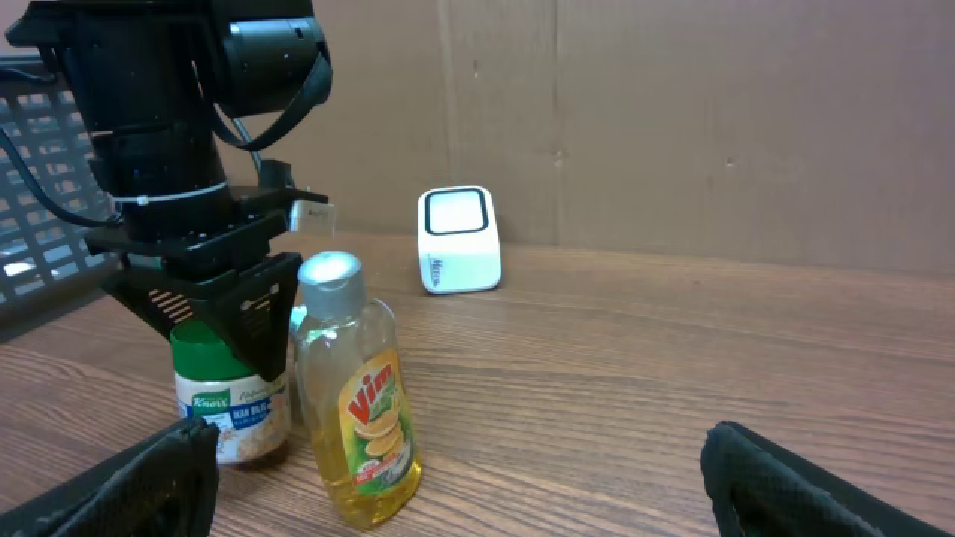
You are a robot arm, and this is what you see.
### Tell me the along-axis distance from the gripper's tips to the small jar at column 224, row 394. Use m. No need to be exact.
About 0.16 metres

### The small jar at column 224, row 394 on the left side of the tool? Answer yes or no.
Yes

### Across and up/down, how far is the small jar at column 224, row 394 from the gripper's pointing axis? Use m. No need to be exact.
Left 0.15 metres, down 0.12 metres

